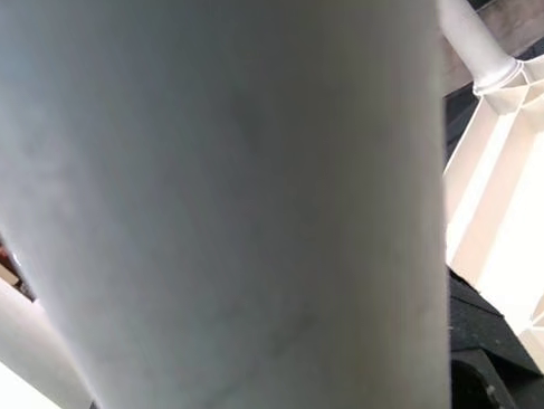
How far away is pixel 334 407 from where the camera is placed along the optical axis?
0.062 metres

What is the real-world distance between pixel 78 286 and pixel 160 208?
1.7cm

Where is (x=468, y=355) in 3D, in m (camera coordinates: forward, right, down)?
(0.069, 0.029, 0.022)

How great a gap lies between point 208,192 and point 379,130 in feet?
0.068

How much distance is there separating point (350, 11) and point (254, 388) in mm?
46

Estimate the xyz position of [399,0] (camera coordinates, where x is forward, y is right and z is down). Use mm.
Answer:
(51, 14, -22)

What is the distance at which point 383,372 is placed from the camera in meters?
0.062

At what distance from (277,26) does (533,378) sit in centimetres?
6.0

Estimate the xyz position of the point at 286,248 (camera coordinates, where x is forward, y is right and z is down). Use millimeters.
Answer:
(52, 2, 5)

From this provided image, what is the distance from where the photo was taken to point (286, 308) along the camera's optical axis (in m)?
0.055

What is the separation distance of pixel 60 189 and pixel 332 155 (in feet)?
0.100

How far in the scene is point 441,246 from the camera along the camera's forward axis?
65 millimetres

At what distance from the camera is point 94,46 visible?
0.043 meters

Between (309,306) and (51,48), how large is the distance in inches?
1.57

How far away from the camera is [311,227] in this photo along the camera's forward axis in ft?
0.170

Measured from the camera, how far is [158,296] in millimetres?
53

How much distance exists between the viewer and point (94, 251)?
53 mm

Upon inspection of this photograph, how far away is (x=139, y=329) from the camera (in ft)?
0.184
